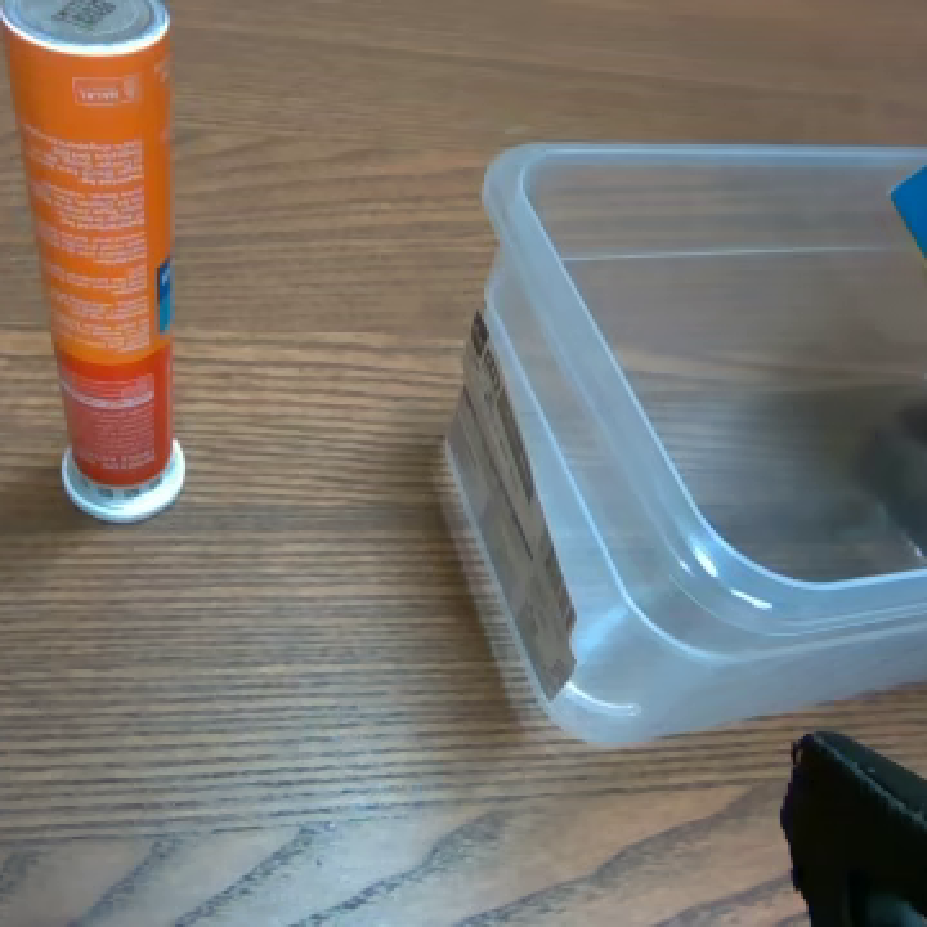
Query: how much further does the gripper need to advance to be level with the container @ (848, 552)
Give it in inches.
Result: 6.5 inches
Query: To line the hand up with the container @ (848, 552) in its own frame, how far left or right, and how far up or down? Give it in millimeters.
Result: right by 155 millimeters, down by 75 millimeters
